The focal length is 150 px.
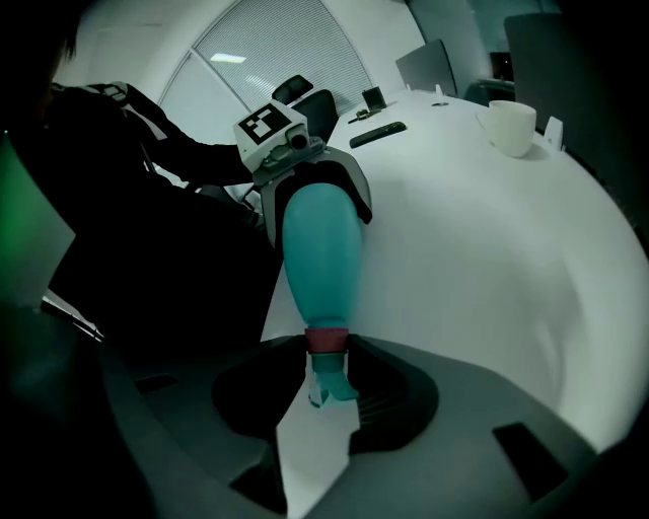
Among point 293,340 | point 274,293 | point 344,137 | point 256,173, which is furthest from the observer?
point 344,137

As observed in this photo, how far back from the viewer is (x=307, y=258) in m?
0.124

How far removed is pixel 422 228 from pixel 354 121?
0.801m

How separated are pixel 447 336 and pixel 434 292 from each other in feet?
0.134

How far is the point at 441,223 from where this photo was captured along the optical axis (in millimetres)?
152

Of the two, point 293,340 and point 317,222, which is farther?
point 317,222

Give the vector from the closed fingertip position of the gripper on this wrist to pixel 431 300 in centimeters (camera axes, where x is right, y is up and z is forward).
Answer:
(10.3, 1.7, 1.6)

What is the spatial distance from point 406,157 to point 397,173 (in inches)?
2.39

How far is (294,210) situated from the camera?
0.139 metres

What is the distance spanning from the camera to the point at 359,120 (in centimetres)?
57.9

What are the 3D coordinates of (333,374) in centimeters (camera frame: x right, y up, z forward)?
(0.5, -8.0, 9.4)

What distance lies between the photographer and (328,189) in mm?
141

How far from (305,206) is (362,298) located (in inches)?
4.32

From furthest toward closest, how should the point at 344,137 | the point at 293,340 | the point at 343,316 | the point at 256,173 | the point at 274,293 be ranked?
1. the point at 344,137
2. the point at 274,293
3. the point at 256,173
4. the point at 343,316
5. the point at 293,340

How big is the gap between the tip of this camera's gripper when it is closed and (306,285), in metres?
0.038

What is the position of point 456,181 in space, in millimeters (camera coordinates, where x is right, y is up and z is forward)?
(186, 113, 165)

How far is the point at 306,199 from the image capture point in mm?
137

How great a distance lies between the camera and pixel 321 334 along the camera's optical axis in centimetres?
9.9

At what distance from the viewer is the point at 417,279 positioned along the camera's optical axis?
139 mm

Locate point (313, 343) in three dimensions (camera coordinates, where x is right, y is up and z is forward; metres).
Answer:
(-0.009, -0.057, 0.099)

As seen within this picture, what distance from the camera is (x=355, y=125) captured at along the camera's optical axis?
0.549m

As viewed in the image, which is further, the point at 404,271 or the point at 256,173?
the point at 256,173

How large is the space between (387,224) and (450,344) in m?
0.152

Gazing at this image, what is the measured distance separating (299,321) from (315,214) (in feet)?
0.427

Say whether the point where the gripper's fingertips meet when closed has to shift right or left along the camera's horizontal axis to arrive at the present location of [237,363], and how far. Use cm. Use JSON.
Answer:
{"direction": "left", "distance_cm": 3.1}

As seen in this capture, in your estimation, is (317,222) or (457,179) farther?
(457,179)

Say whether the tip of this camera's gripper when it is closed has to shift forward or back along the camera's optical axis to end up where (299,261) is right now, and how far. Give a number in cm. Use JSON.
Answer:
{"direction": "forward", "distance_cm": 2.1}
